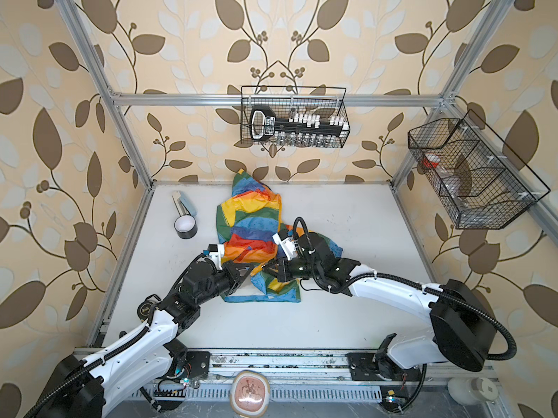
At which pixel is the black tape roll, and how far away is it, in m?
(185, 226), 1.077 m
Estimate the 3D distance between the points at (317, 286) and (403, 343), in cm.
22.6
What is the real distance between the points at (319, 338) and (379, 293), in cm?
36.5
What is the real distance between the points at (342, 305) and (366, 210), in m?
0.44
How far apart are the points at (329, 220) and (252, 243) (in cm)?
35.4
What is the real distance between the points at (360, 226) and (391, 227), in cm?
12.6
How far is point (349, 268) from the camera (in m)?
0.62
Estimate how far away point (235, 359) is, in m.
0.77
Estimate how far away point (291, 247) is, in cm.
75.3
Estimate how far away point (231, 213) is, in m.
1.09
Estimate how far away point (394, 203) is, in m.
1.16
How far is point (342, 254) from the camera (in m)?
1.00
